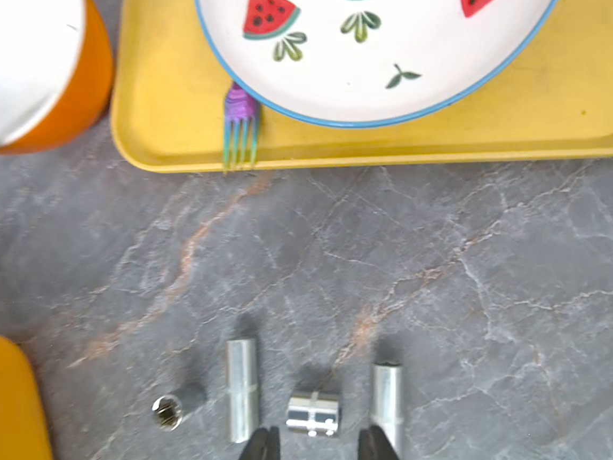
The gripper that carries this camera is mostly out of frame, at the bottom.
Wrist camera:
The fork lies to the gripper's left.
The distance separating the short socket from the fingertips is 3 inches.
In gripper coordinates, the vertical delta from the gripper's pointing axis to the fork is 2 inches up.
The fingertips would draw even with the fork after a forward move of 6 inches.
